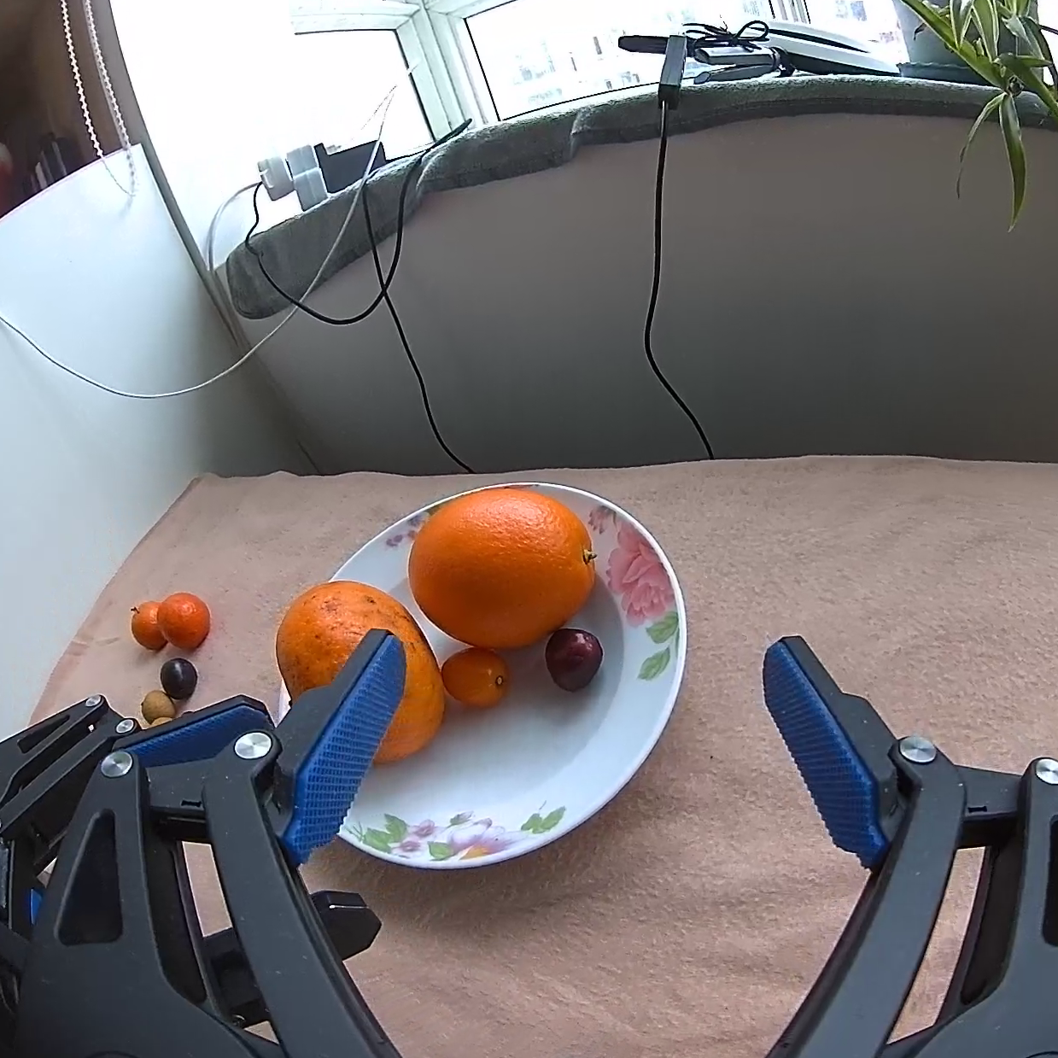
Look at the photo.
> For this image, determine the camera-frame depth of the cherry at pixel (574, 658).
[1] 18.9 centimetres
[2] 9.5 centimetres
[1]
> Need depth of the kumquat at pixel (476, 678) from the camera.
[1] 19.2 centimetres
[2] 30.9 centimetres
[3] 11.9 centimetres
[1]
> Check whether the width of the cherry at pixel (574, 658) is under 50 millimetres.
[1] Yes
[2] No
[1]
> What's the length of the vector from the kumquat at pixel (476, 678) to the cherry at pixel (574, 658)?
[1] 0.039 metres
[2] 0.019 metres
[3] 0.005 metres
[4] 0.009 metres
[1]
